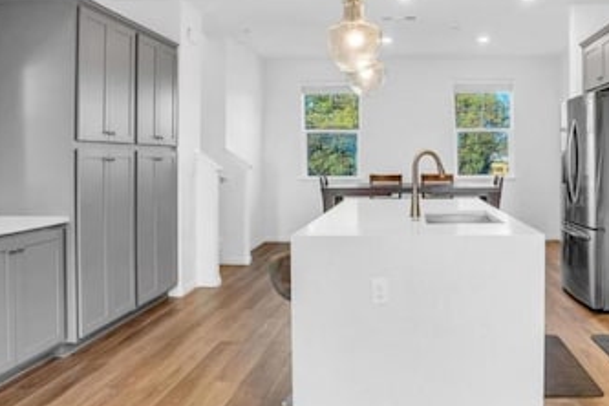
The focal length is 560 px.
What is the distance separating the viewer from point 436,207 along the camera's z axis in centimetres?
342

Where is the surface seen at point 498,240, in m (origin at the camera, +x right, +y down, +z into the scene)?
(0.83, 0.16, 2.32)

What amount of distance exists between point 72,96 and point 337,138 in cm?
482

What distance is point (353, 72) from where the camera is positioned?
12.0 feet

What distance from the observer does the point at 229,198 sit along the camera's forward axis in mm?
6874

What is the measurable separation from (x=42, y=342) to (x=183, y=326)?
1.00 meters

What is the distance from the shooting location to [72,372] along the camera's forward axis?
140 inches

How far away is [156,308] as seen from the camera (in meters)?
4.94

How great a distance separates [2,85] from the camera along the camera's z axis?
149 inches

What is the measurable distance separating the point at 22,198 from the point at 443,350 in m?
2.76

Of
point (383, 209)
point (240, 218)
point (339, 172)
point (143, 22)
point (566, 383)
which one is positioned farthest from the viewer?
point (339, 172)

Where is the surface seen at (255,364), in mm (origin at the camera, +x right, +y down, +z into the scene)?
(-262, 938, 3486)

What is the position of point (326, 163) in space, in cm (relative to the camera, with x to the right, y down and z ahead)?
(35, -58, 816)

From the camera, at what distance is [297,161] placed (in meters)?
8.21

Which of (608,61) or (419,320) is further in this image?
(608,61)

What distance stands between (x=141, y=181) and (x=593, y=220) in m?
3.51

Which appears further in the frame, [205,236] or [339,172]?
[339,172]

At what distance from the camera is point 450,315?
94.1 inches

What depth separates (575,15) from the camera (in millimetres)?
4930

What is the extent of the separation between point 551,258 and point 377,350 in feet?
15.6

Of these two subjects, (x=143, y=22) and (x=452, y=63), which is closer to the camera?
(x=143, y=22)

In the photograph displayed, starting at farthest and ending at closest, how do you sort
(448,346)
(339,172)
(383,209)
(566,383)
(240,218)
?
1. (339,172)
2. (240,218)
3. (383,209)
4. (566,383)
5. (448,346)

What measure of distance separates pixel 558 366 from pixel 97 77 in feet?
11.2
